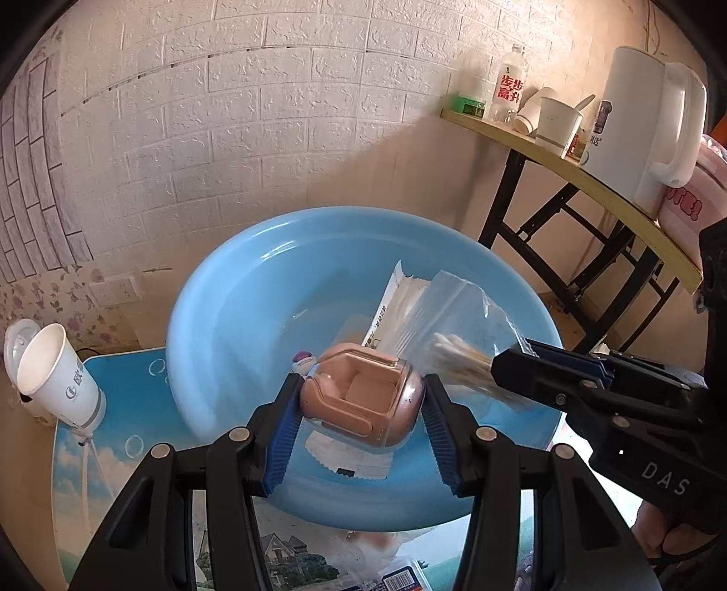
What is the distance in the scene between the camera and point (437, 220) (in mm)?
721

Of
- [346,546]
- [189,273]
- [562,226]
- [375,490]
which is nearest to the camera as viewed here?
[375,490]

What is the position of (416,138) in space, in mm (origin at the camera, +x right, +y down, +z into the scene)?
(121, -382, 539)

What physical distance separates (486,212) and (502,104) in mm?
357

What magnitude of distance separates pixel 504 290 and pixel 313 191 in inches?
19.40

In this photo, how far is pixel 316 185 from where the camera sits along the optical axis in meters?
0.57

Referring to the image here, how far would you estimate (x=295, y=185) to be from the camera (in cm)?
55.1

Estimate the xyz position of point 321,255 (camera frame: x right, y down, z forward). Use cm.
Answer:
(-3.9, -4.9, 25.2)

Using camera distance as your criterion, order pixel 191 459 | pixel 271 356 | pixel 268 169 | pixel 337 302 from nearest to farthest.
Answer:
pixel 191 459 → pixel 271 356 → pixel 337 302 → pixel 268 169

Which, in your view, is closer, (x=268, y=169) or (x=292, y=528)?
(x=292, y=528)

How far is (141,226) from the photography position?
0.48 meters

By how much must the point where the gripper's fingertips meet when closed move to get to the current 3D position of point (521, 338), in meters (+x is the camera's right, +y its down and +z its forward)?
(0.084, -0.019, 0.000)

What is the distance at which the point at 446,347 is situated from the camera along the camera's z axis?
0.14 m

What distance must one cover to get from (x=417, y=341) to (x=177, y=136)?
58.2 cm

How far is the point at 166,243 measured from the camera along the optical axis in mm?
534

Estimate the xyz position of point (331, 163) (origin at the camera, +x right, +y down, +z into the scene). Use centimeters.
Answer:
(-6.8, -30.9, 53.9)

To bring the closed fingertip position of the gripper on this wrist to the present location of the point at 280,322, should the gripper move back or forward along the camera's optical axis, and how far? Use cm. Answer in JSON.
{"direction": "forward", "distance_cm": 10.8}

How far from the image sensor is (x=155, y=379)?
0.20 metres

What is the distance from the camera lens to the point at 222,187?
1.643 feet

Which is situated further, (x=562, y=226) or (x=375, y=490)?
(x=562, y=226)

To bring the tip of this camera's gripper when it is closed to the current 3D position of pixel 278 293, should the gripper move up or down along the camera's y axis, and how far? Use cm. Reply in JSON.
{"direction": "up", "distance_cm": 4.7}

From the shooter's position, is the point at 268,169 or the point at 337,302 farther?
the point at 268,169

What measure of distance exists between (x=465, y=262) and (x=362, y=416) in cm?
18.9

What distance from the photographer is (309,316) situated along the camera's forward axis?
257 mm

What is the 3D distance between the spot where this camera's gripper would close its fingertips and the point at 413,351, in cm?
3.3

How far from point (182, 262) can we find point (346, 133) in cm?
49.2

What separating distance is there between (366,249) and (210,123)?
0.45 m
